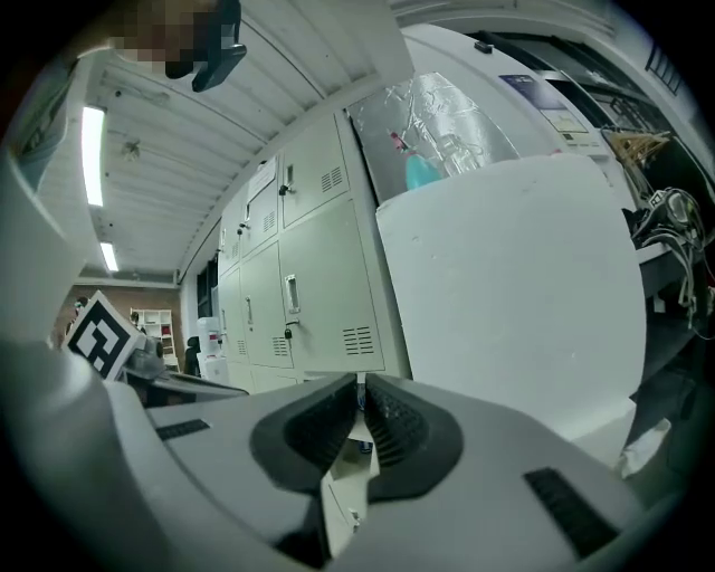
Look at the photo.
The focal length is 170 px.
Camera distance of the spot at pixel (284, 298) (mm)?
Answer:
around 491 millimeters
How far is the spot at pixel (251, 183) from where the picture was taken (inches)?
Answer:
around 26.3 inches
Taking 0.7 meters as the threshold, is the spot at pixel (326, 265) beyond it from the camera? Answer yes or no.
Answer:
no
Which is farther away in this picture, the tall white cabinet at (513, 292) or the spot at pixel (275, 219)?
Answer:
the spot at pixel (275, 219)
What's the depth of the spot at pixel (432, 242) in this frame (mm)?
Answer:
around 256 millimeters
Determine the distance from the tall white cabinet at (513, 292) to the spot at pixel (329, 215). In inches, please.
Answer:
around 17.0 inches
